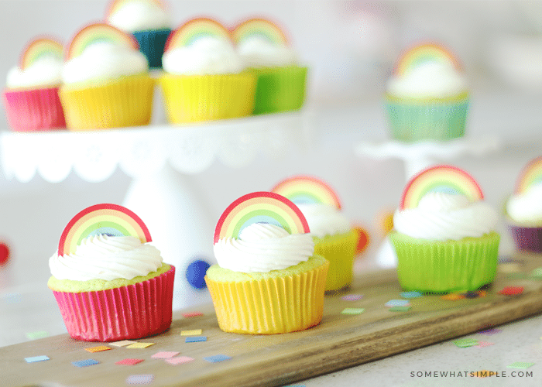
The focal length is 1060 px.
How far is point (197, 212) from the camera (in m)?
0.765
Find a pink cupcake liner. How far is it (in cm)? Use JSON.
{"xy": [119, 310], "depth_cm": 60.1}
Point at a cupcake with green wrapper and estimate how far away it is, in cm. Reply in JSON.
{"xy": [444, 233], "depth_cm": 65.5}
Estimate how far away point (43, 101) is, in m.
0.718
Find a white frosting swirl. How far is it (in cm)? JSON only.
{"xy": [107, 259], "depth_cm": 60.0}
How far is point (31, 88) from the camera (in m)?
0.721
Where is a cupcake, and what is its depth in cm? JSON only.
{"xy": [265, 268], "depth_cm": 59.3}
